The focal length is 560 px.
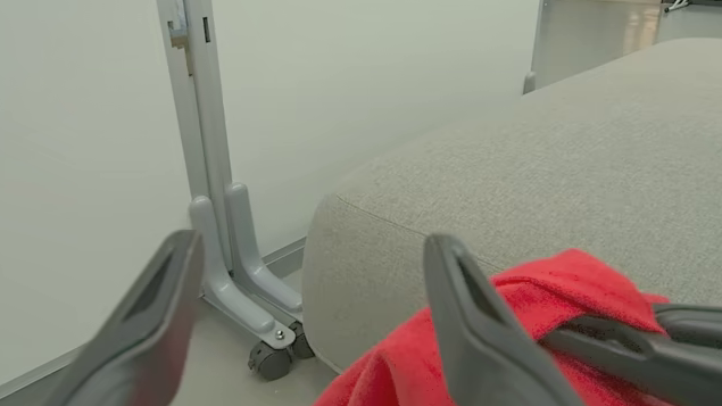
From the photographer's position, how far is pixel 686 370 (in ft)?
0.47

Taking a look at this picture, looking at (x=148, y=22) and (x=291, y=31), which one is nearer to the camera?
(x=148, y=22)

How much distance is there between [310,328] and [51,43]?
46.5 centimetres

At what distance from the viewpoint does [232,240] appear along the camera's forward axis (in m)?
0.90

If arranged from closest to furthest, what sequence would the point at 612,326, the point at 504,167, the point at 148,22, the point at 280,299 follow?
the point at 612,326 → the point at 504,167 → the point at 148,22 → the point at 280,299

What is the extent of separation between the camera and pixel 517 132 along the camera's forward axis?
0.70 metres

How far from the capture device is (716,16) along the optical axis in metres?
3.51

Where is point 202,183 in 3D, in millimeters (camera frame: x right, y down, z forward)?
(-243, -30, 844)

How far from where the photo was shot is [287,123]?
93.1 cm

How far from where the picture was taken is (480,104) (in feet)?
4.39

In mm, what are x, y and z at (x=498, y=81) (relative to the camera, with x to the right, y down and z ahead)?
(323, -287, 1377)

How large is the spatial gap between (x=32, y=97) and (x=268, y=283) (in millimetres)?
449

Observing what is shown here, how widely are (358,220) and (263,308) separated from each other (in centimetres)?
34.5

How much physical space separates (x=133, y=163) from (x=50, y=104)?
5.40 inches

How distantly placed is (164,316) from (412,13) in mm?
1070

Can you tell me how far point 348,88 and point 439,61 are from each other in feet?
0.87

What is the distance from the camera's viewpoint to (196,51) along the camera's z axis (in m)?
0.77

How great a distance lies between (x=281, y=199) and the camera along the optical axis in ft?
3.18

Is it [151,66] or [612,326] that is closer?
[612,326]

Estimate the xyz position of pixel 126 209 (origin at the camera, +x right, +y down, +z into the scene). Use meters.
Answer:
(-0.329, 0.009, 0.757)

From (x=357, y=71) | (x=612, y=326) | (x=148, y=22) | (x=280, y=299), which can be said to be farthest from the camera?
(x=357, y=71)

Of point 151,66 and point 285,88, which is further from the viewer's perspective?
point 285,88

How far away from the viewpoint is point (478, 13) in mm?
1229
